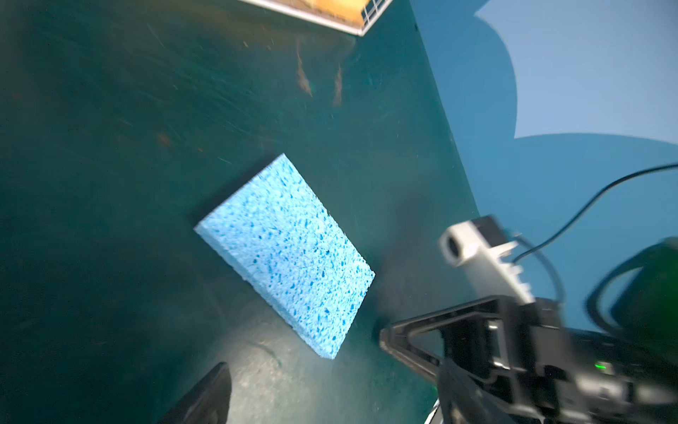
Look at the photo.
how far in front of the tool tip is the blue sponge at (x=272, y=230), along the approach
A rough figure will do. About 8cm
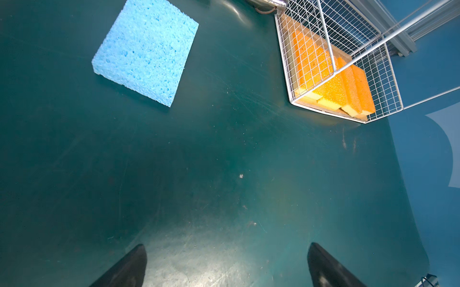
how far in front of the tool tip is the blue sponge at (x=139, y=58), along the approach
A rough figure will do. About 13cm
